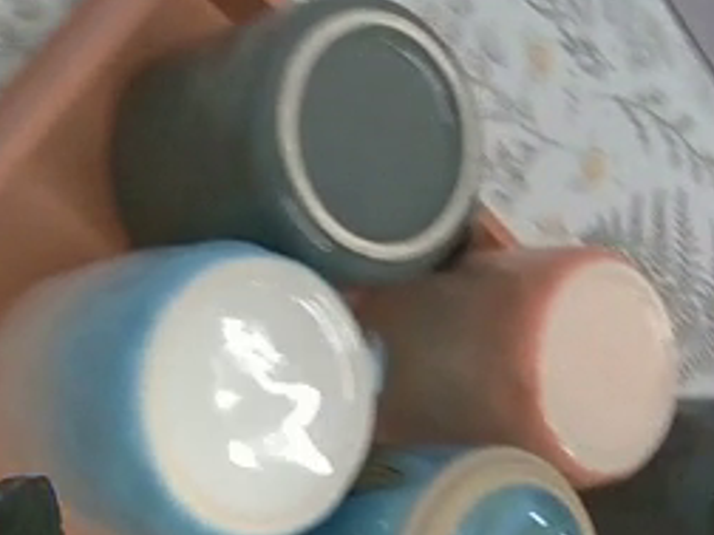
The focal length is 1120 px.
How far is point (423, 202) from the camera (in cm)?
32.5
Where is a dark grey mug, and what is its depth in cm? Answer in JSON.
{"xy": [313, 137], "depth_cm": 30.1}
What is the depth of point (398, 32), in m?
0.319
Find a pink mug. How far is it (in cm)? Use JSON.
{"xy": [534, 349], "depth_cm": 35.3}
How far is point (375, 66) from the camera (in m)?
0.315
